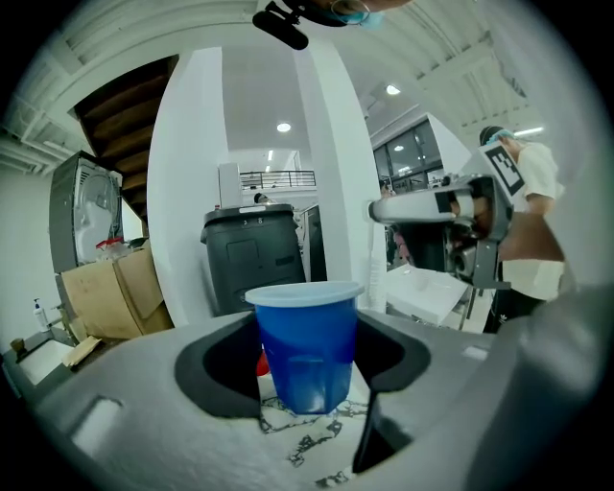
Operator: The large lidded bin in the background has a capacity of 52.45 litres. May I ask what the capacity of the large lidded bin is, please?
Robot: The large lidded bin has a capacity of 52.45 litres.
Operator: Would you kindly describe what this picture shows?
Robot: A wide-angle view from a gripper shows a blue cup between its dark jaws, in a white-walled indoor space with a large dark bin, a cardboard box, a wooden staircase and a person holding another device on the right.
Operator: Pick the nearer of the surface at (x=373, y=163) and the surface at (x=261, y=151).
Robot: surface at (x=373, y=163)
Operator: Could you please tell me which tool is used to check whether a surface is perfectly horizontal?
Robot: A spirit level.
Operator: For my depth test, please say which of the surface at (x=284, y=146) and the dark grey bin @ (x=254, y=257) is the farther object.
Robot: surface at (x=284, y=146)
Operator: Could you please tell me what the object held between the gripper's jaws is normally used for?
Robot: It is normally used for holding drinks.
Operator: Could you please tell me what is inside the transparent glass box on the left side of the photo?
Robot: The box on the left is actually brown cardboard rather than transparent glass.
